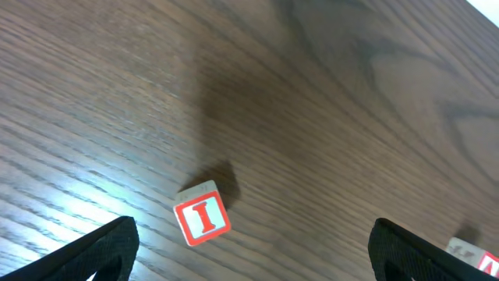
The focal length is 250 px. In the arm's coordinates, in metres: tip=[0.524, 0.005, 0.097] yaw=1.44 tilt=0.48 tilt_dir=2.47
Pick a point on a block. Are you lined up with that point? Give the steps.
Block: pixel (199, 211)
Where the gripper would land: (216, 179)
Error right in the image ≈ -0.013 m
Error up in the image ≈ -0.016 m
Image right, in the arm's axes = (cos(yaw), sin(yaw)) = (cos(1.44), sin(1.44)) = (0.130, 0.991)
Image up, in the arm's axes = (-sin(yaw), cos(yaw)) = (-0.991, 0.130)
Move = error right × image right + error up × image up = -0.013 × (0.130, 0.991) + (-0.016) × (-0.991, 0.130) = (0.014, -0.015) m
Target = tip + move = (0.524, 0.005) + (0.014, -0.015) = (0.538, -0.010) m
Length of the move = √(0.014² + (-0.015)²) = 0.021 m
Lined up (within 0.02 m)? 0.021 ≥ 0.02, so no
